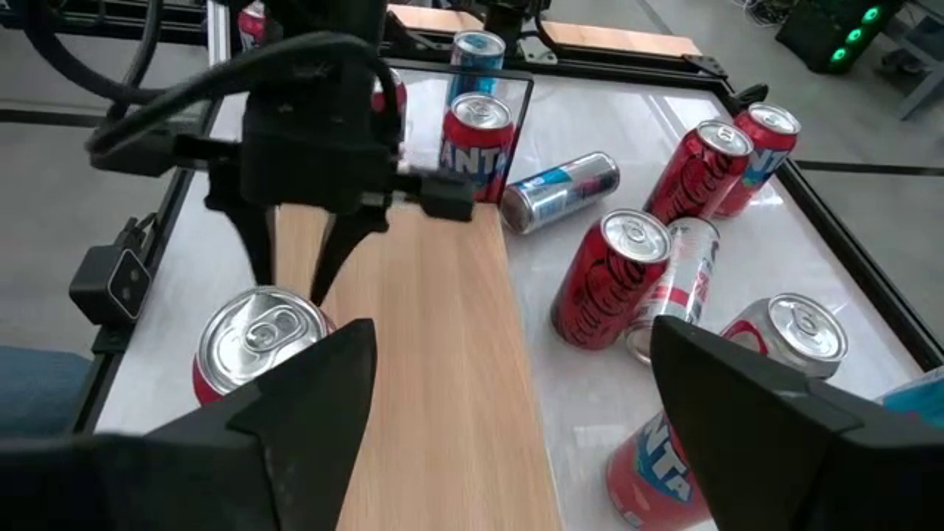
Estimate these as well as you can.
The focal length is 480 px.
Question: Find the left/right offset of the silver-topped can at x=267, y=325 relative to the tips of the gripper. Round it.
Answer: Left: 0.10 metres.

Question: Tell me the horizontal and vertical moves to align the end effector with the red Fanta can at x=477, y=124. Round it.
Answer: Left: 0.01 metres and up: 0.02 metres.

Question: How far left or right of the fingertips is the silver can at x=568, y=186? Round it.
Answer: Right: 0.09 metres.

Question: Still short of the silver can at x=568, y=186 after the jaws advance 0.7 metres straight ahead? Reply YES or NO.
Answer: NO.

